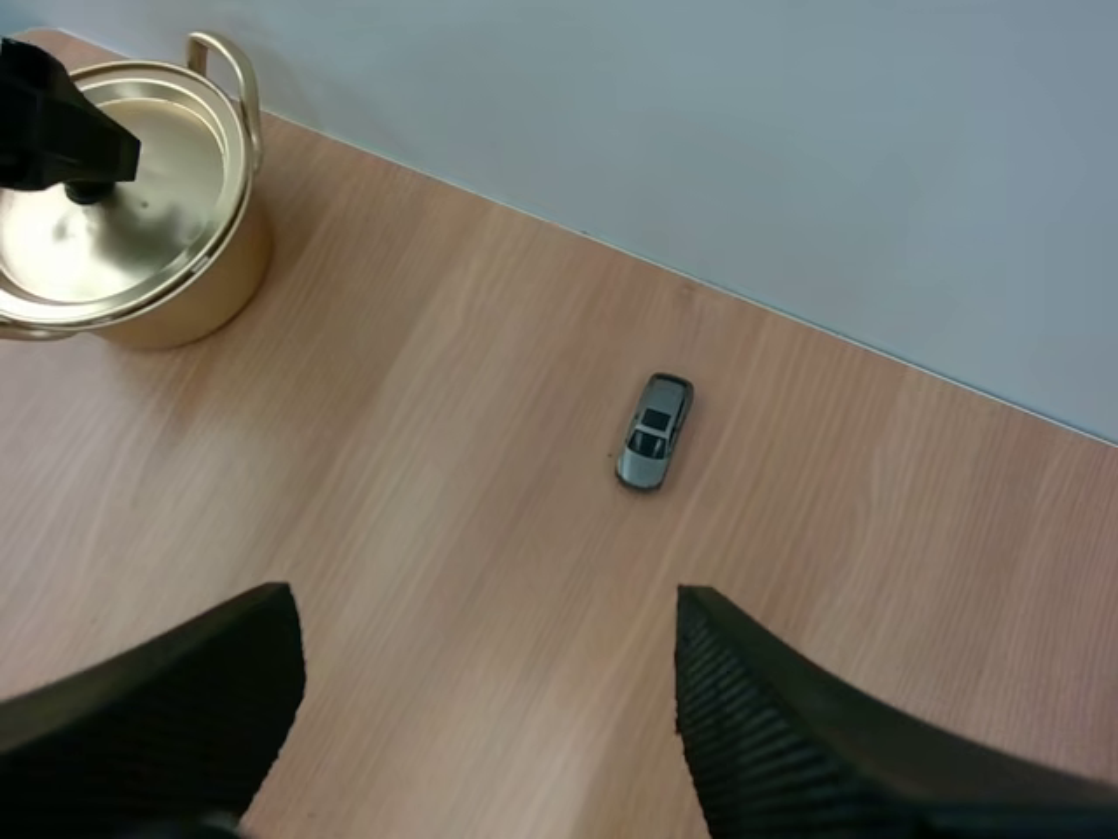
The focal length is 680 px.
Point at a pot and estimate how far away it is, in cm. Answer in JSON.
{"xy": [145, 261], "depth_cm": 35.1}
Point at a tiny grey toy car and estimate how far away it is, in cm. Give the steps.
Pixel: (666, 401)
Endpoints: (634, 486), (674, 376)
Span in the image = √((674 - 634)² + (486 - 376)²) = 117 px
Physical span ≈ 6.3 cm
Depth = focal length · physical span / span in the image = 680 · 6.3 / 117 = 36.6 cm
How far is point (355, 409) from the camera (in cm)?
39.6
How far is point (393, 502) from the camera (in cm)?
37.6
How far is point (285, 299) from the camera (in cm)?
42.2
